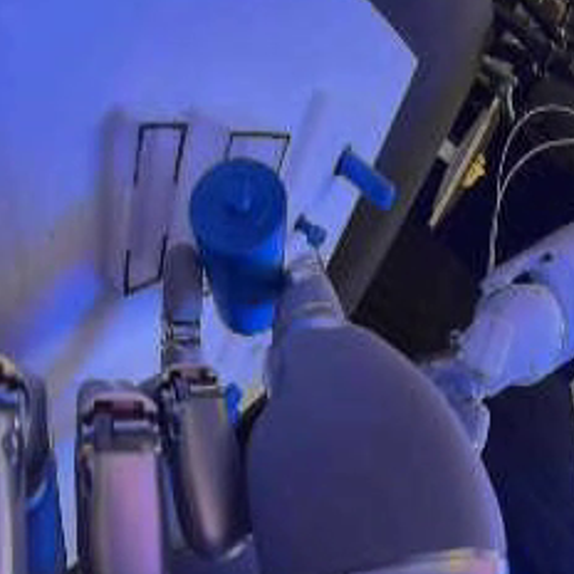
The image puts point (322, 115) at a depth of 19.6 centimetres.
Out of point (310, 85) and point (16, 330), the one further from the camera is point (310, 85).
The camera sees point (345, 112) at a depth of 21.9 centimetres.
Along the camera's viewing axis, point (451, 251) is 229.0 centimetres out.
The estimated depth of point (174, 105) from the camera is 11.1 centimetres.
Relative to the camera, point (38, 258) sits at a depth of 9.2 centimetres.
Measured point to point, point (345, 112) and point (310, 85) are 5.5 centimetres apart.
